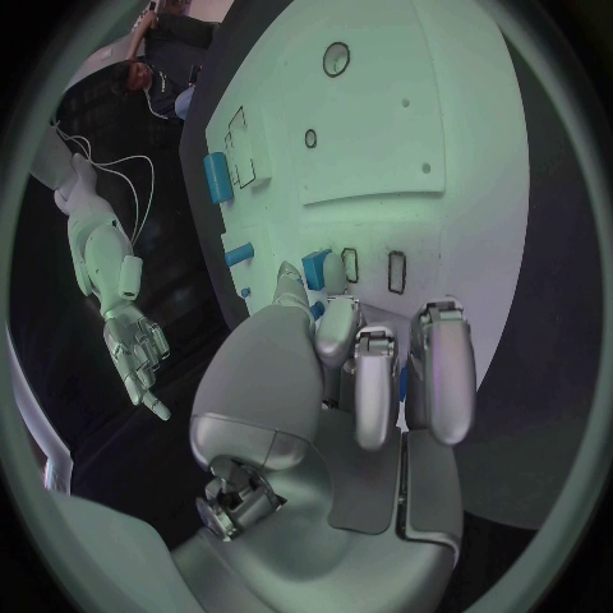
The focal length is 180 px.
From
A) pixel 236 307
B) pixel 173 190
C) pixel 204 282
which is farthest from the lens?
pixel 204 282

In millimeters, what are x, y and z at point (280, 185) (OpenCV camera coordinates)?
(-29, -97, 156)

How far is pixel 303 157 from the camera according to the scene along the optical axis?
0.12 m

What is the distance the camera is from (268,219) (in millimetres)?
189

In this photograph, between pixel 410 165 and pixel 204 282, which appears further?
pixel 204 282

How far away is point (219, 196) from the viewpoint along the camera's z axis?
0.20 m

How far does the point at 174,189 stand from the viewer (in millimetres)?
709

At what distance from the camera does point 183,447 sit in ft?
1.60

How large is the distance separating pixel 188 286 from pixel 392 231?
3.814ft

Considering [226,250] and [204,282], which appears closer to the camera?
[226,250]

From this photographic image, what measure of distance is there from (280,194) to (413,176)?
12.6cm

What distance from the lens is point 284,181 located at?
5.95 inches

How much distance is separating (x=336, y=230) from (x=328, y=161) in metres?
0.04

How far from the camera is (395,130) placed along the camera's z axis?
0.234 ft

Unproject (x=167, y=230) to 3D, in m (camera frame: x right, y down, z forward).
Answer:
(-0.814, -0.354, 0.767)

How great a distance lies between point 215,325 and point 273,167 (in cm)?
115.5

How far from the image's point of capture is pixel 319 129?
10.0cm

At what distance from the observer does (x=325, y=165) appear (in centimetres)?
11.0

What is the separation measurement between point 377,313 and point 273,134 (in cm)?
16.3

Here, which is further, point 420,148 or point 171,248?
point 171,248

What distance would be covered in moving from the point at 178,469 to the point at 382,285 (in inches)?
30.84

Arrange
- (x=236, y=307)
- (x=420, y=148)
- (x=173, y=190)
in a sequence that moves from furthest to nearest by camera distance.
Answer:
(x=173, y=190), (x=236, y=307), (x=420, y=148)

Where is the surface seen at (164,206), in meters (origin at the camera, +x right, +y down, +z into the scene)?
(-0.817, -0.455, 0.711)
